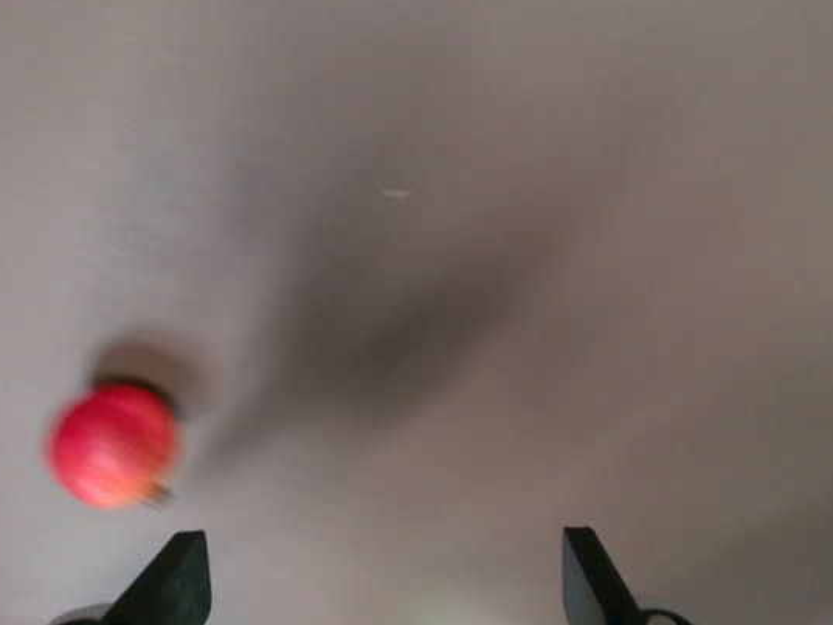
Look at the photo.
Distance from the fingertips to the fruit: 26.9 centimetres.
